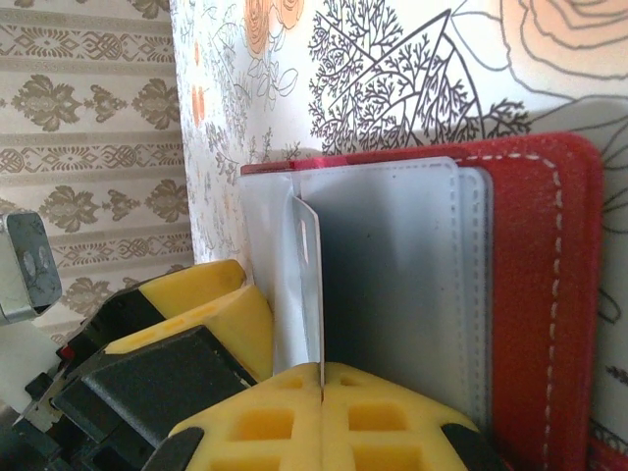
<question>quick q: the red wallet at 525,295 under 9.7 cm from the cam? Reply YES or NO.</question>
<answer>YES</answer>
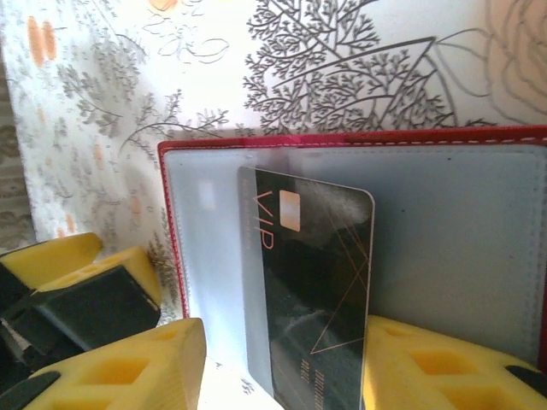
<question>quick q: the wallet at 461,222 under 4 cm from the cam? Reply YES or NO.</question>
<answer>NO</answer>
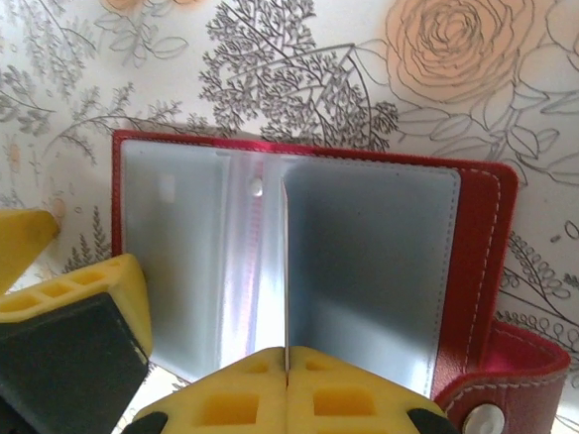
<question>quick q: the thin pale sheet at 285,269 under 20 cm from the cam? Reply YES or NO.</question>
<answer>YES</answer>
